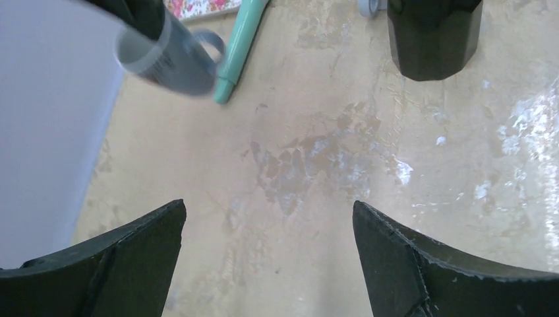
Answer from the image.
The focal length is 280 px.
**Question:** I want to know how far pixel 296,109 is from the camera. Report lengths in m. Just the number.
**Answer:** 0.373

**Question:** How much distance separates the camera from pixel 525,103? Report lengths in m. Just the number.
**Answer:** 0.261

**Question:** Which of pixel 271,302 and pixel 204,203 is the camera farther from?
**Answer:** pixel 204,203

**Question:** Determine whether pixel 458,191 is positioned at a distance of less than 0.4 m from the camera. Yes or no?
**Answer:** Yes

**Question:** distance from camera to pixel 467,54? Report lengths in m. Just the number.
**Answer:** 0.279

